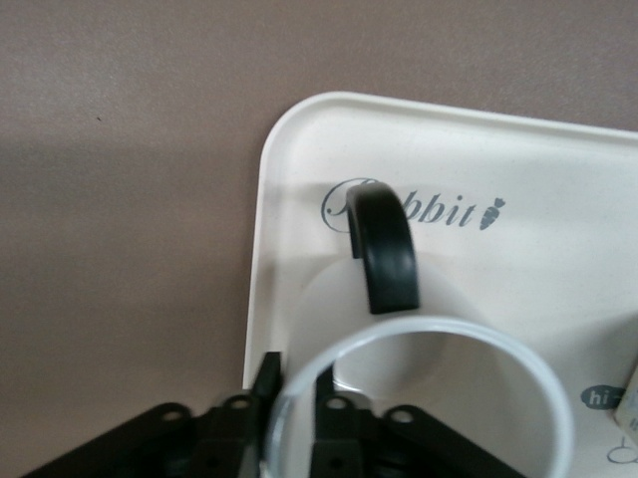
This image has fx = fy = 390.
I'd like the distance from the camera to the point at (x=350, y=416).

About 11.2cm

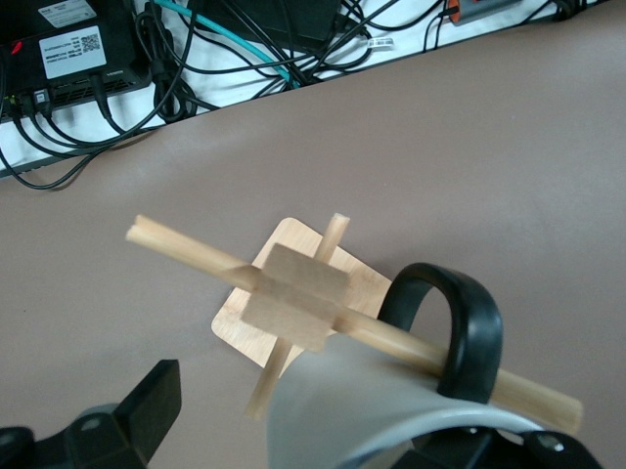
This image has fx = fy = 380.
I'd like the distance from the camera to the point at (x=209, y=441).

About 42.8cm

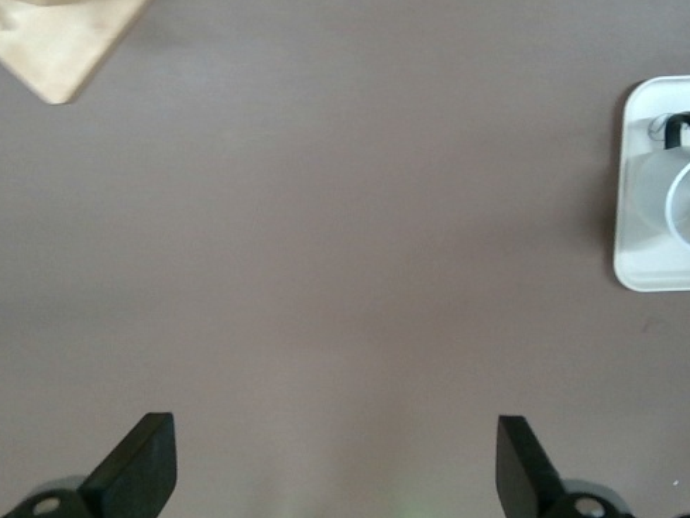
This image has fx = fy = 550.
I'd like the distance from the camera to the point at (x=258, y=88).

About 55.5cm

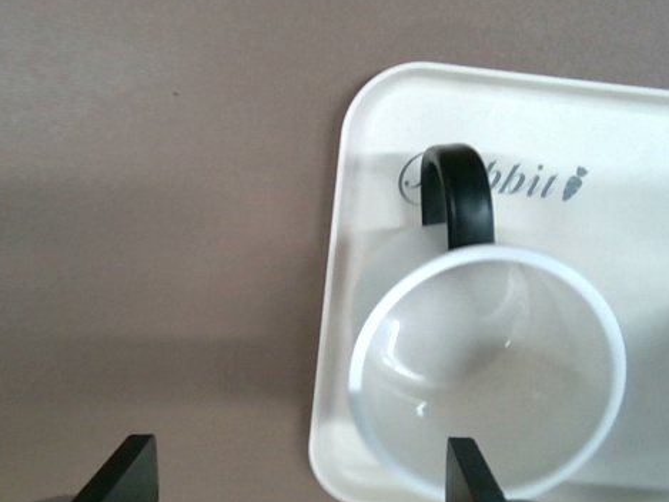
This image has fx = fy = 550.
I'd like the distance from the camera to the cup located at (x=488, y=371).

About 27.3cm

